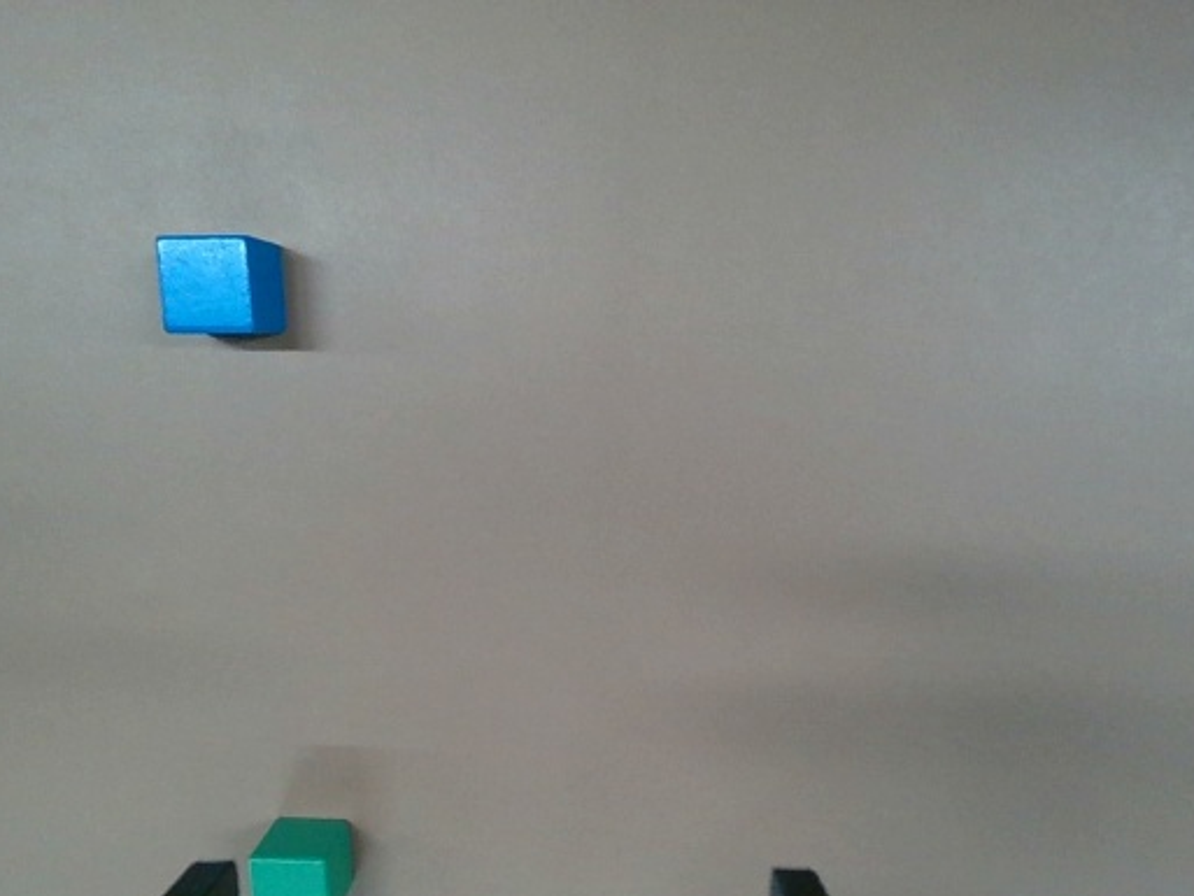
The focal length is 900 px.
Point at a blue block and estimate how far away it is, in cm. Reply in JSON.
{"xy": [217, 287], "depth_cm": 47.2}
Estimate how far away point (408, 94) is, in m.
0.493
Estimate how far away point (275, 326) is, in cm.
50.9
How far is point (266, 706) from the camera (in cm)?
57.9
